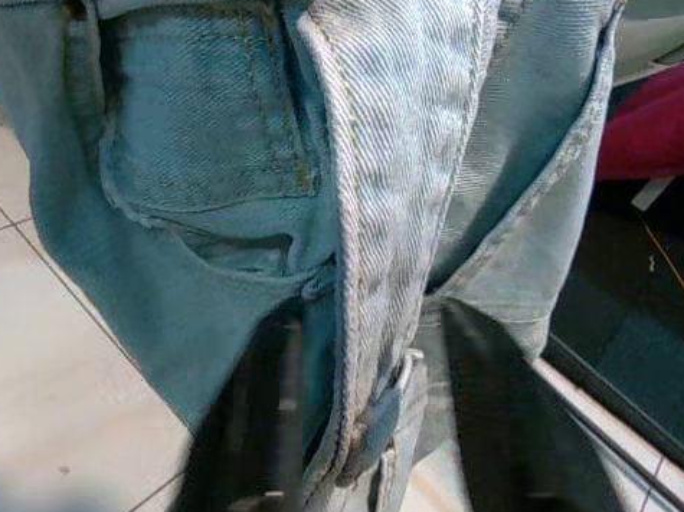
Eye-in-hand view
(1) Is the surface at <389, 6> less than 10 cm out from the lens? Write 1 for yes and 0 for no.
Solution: 1
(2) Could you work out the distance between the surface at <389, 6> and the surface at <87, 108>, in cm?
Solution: 8.4 cm
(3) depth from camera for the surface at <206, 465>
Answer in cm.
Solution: 7.6 cm
